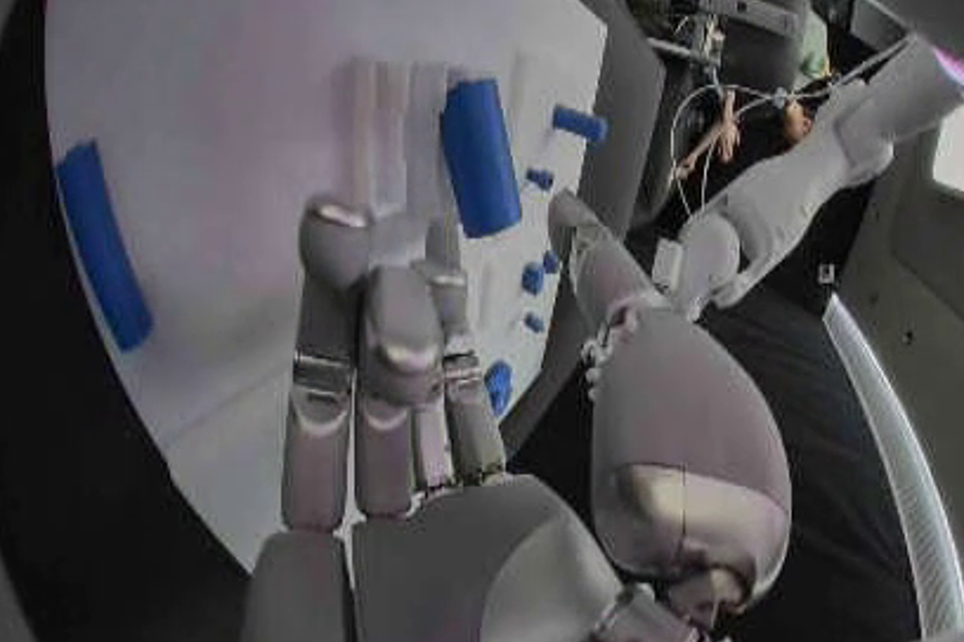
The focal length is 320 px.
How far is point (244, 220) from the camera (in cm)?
8.9
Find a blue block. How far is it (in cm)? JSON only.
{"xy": [480, 156], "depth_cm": 13.9}
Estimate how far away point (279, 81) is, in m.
0.083
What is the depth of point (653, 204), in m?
1.360
